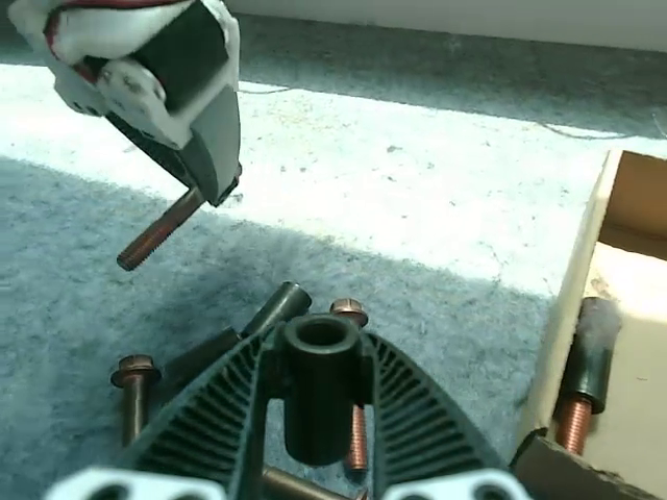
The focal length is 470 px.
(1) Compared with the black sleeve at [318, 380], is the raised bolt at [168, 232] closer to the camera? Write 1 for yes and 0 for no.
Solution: 0
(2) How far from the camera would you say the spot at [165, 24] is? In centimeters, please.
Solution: 13.1 centimeters
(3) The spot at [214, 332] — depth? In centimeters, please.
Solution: 23.0 centimeters
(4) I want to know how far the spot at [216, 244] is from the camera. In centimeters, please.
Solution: 27.0 centimeters
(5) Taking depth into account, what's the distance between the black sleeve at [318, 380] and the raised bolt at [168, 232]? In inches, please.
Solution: 5.0 inches
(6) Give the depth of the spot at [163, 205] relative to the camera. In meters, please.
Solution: 0.295 meters
